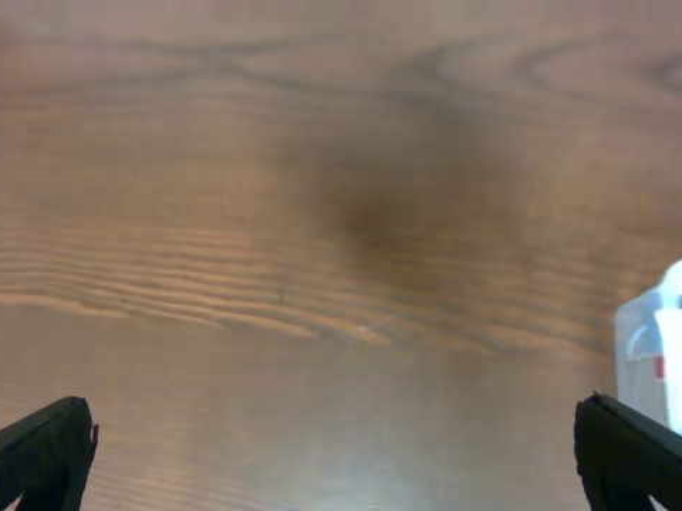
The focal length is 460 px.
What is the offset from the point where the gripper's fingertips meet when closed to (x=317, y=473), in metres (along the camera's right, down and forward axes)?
(-0.017, 0.122, 0.234)

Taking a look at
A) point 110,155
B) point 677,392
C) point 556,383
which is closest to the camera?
point 677,392

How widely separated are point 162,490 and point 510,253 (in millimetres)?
316

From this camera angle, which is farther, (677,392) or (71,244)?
(71,244)

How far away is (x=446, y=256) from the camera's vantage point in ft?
1.193

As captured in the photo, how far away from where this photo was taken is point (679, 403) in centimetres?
23.8

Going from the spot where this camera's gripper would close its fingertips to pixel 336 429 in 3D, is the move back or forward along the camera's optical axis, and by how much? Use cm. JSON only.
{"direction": "forward", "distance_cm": 24.1}

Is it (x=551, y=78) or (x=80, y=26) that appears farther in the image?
(x=80, y=26)

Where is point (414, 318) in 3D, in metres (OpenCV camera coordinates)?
(0.056, 0.048, 0.353)

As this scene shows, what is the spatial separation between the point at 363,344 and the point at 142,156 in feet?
0.861

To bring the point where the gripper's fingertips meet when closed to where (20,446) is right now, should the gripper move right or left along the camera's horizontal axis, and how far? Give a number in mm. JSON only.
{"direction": "left", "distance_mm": 51}

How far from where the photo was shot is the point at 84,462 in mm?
84

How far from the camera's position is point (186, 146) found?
42.0 cm

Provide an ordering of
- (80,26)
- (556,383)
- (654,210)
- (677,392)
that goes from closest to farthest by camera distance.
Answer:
(677,392) < (556,383) < (654,210) < (80,26)

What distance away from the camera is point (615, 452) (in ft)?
0.258

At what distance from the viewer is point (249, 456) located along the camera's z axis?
338 millimetres

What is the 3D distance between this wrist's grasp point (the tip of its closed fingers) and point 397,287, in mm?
270

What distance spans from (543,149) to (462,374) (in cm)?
19.7

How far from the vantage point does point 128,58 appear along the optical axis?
458mm

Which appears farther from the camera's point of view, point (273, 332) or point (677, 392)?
point (273, 332)

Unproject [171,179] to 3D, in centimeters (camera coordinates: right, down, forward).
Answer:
(-15.1, -6.8, 41.2)

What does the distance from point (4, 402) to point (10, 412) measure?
1.0cm

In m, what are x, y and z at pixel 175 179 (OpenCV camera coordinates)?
(-0.147, -0.068, 0.412)

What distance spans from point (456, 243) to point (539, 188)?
8.2cm

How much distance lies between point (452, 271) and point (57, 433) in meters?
0.311

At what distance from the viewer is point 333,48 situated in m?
0.432

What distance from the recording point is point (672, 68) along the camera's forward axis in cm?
38.7
